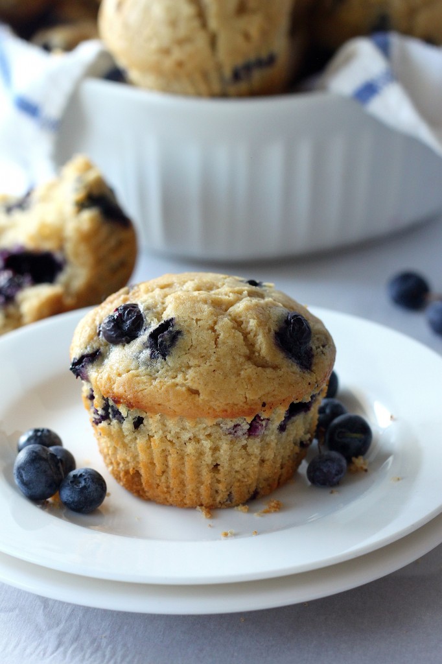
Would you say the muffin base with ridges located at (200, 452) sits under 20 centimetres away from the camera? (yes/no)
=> No
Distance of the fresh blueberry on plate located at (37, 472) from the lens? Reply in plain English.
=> 32.0 centimetres or so.
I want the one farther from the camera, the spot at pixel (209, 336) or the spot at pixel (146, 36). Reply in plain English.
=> The spot at pixel (146, 36).
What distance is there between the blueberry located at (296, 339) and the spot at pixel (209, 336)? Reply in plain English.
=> Approximately 2.4 centimetres.
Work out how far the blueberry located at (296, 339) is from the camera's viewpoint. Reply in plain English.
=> That's 32.4 centimetres.
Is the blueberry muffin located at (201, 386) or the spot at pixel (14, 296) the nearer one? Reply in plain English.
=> Going with the blueberry muffin located at (201, 386).
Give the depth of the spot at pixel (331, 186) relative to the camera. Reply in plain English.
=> About 47.4 centimetres.
